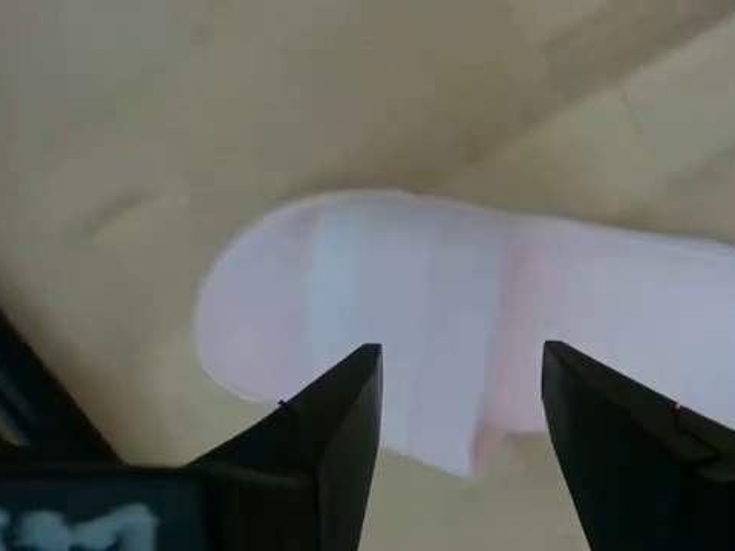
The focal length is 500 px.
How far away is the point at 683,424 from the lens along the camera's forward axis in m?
0.064

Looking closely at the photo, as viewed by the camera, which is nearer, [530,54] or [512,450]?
[530,54]

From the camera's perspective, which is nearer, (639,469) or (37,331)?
(639,469)

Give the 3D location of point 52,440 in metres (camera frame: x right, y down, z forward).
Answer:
(-0.159, 0.084, 0.265)

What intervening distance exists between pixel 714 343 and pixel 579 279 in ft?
0.206

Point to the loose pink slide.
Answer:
[535, 331]

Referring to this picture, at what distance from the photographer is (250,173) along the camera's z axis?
0.725 feet

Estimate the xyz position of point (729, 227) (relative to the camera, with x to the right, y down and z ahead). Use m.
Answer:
(0.148, -0.020, 0.189)

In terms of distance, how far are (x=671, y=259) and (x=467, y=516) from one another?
0.159 metres

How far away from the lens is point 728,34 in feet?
0.563

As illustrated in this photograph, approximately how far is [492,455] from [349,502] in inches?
7.02

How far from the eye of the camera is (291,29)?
0.661 feet

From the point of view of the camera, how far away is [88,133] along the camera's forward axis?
0.230 m

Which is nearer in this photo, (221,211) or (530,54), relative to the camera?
(530,54)

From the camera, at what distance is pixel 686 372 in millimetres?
196

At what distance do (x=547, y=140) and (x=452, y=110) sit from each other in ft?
0.131

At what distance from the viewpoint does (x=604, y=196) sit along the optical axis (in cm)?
19.5

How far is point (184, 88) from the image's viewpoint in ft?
0.710
